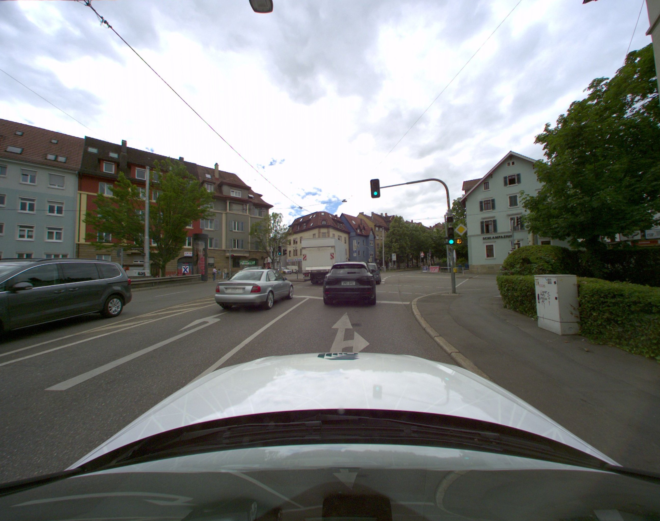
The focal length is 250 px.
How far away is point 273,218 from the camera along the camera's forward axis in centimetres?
4083

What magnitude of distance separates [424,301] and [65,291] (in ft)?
33.2

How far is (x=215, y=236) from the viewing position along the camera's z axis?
42748 mm

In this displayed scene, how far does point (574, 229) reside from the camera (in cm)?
782

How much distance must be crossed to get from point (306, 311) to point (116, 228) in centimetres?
1870

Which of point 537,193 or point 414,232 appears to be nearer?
point 537,193

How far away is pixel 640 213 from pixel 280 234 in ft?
136

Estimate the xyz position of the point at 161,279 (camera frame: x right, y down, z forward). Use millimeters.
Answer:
(-12922, 1528, 18425)

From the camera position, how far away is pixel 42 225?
2987cm

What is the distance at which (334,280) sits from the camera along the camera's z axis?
871 cm

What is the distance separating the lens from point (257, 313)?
763cm

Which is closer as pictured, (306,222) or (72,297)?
(72,297)

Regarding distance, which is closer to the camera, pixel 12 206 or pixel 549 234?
pixel 549 234

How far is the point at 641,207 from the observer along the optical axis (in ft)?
23.3

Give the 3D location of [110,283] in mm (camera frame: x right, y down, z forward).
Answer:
(-6554, 709, 7219)

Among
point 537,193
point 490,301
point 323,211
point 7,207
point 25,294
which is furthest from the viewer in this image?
point 323,211

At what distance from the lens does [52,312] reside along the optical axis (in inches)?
221

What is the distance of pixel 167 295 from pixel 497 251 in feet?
126

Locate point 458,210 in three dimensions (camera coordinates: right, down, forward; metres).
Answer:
(31.36, -12.08, 62.44)

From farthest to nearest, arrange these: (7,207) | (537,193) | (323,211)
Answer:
(323,211), (7,207), (537,193)

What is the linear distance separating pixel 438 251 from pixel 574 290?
249ft

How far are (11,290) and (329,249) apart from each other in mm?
14291

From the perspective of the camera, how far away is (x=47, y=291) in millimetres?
5525
